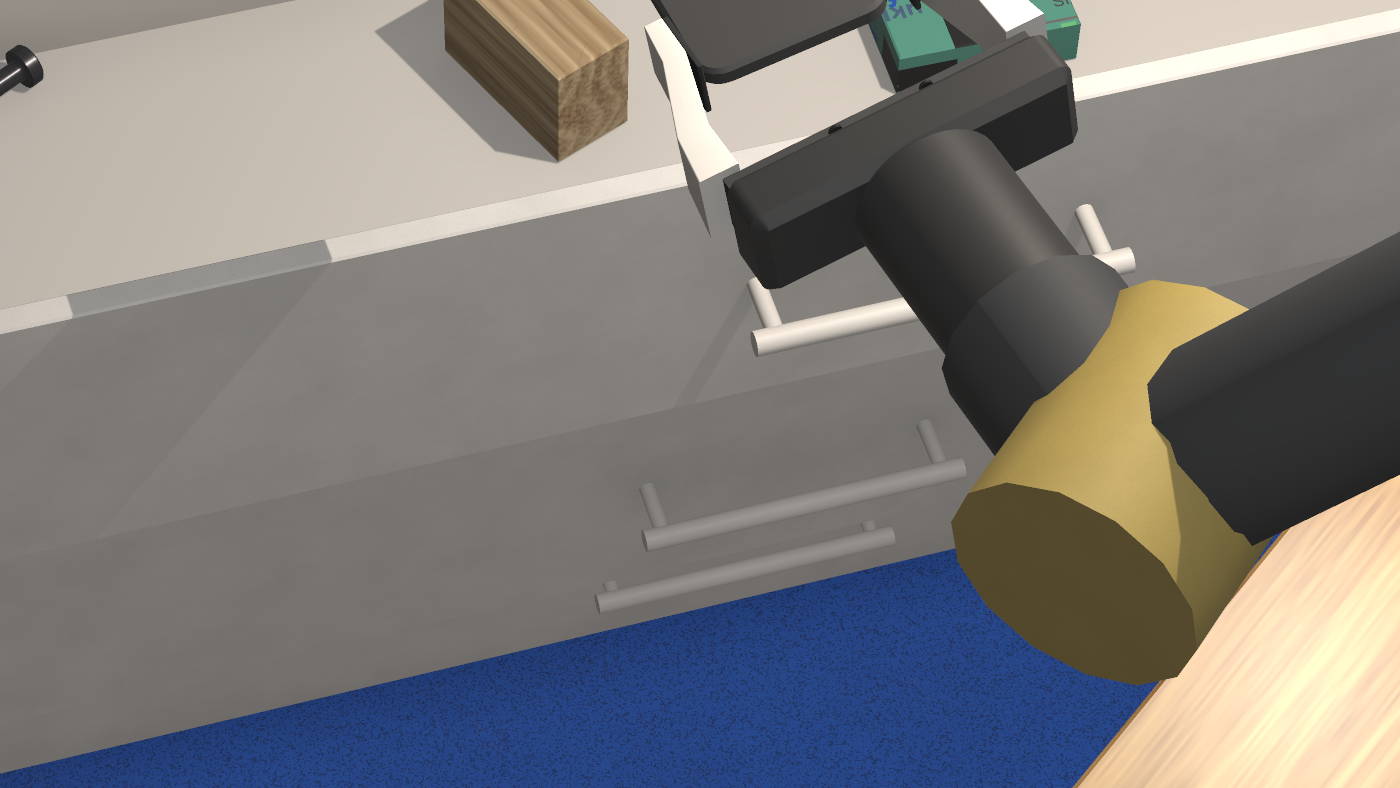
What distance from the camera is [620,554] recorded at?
219.8 centimetres

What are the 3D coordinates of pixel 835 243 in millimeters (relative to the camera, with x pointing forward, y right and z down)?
(1444, 44, -49)

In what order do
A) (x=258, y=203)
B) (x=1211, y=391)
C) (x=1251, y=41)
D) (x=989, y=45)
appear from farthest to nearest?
(x=258, y=203) → (x=1251, y=41) → (x=989, y=45) → (x=1211, y=391)

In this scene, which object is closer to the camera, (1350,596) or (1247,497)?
(1247,497)

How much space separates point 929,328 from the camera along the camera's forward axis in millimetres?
1409

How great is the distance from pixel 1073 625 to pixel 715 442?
2.629 ft

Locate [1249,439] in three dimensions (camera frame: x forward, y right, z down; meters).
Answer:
(1.304, 0.162, 0.013)

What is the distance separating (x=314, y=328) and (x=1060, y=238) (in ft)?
1.442

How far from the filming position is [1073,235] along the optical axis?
185.3cm

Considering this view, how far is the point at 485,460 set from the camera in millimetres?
2101

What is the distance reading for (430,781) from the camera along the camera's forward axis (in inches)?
92.74

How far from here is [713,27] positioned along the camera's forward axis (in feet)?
4.903

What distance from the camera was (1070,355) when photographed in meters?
1.354

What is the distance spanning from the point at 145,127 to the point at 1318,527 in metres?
0.633

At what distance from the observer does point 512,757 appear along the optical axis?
2.366 meters

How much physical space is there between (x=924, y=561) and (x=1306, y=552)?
913 mm

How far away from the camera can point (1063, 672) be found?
2.408 meters

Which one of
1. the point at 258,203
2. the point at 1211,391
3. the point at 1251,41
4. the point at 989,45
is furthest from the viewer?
the point at 258,203

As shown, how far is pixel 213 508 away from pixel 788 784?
61.1cm

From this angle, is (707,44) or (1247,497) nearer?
(1247,497)

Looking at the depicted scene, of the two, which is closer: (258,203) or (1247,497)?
(1247,497)

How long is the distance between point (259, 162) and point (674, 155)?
18.2 centimetres

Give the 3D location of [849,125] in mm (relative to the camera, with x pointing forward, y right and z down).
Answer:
(1443, 49, -88)
